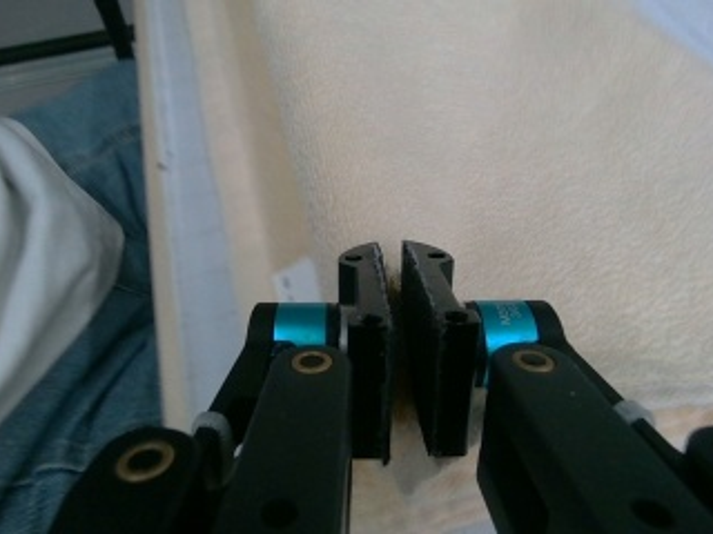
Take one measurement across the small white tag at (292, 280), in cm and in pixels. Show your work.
Physical span ≈ 1.7 cm
Endpoints: (272, 280), (317, 280)
Span in pixels = 317 - 272 = 45 px
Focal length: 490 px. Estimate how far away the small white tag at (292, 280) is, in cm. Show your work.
Distance from the camera = focal length * physical span / span in pixels = 490 * 1.7 / 45 = 18.5 cm
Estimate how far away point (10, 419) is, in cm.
22.1
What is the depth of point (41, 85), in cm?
115.3
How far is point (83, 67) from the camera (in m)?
1.18
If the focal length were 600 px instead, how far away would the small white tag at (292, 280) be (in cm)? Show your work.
Distance from the camera = focal length * physical span / span in pixels = 600 * 1.7 / 45 = 22.7 cm
